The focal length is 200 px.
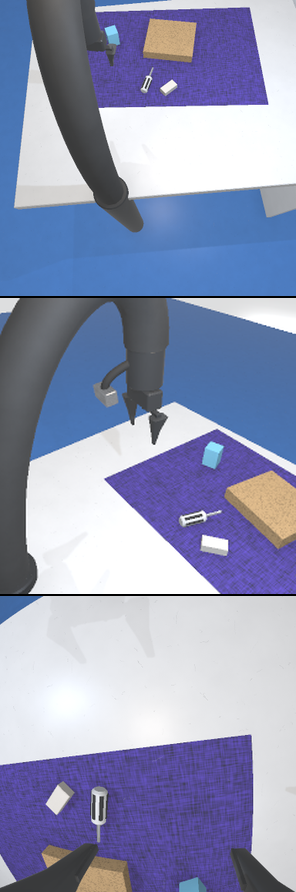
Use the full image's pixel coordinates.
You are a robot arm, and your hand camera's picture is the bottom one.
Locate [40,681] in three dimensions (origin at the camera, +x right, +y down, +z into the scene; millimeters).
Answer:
(-162, -90, 266)

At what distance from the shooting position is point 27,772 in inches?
11.77

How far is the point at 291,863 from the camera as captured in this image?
25.1 centimetres

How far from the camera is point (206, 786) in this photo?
251 millimetres

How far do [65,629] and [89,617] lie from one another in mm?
41

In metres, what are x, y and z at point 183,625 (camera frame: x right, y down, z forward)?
(0.038, -0.146, 0.219)

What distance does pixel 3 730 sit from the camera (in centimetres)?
29.6

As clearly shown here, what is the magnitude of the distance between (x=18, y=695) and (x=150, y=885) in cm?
38.7

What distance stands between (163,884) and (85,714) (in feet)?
0.998

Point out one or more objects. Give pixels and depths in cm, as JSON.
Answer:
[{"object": "box", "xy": [98, 872], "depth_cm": 27.8}, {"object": "block", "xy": [59, 797], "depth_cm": 27.4}, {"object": "screwdriver", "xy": [98, 807], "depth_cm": 25.9}]

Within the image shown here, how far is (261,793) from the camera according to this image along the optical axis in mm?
239

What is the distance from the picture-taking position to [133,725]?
0.828ft

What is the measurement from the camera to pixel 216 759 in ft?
0.793

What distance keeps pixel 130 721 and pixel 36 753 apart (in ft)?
0.537

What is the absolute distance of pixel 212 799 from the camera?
252 mm
